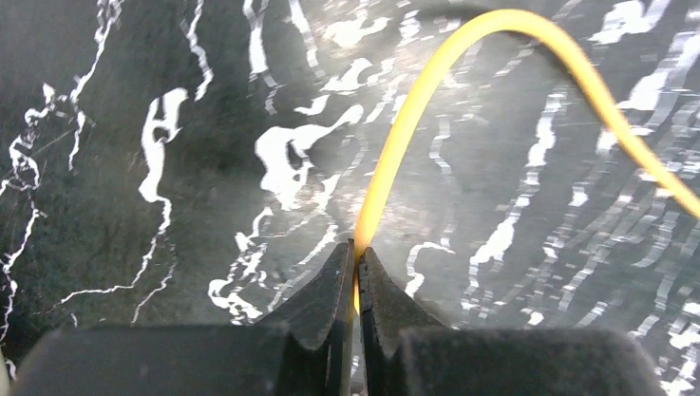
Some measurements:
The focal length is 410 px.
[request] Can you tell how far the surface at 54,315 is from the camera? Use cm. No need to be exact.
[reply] Roughly 20 centimetres
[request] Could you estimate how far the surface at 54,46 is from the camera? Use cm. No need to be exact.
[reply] Roughly 16 centimetres
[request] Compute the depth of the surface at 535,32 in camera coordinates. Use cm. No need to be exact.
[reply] Roughly 18 centimetres
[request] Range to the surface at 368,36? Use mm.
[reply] Roughly 174 millimetres
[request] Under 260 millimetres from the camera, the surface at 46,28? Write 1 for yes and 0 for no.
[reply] 1
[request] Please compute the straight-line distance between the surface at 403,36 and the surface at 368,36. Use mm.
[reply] Roughly 15 millimetres
